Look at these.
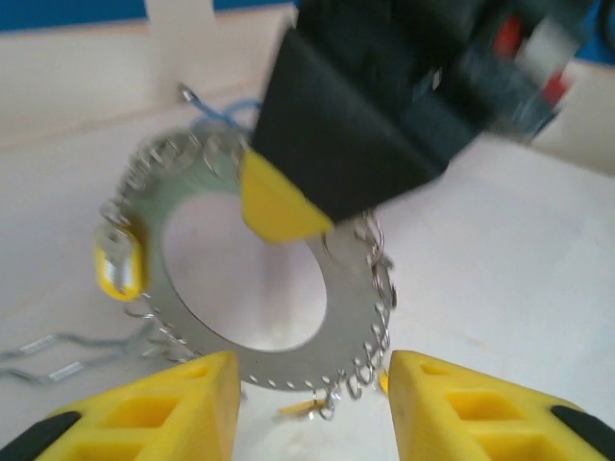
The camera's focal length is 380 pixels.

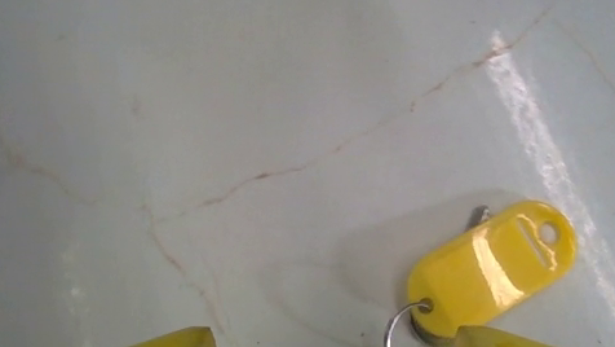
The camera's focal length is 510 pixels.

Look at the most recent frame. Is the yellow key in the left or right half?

Right

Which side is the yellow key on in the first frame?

Left

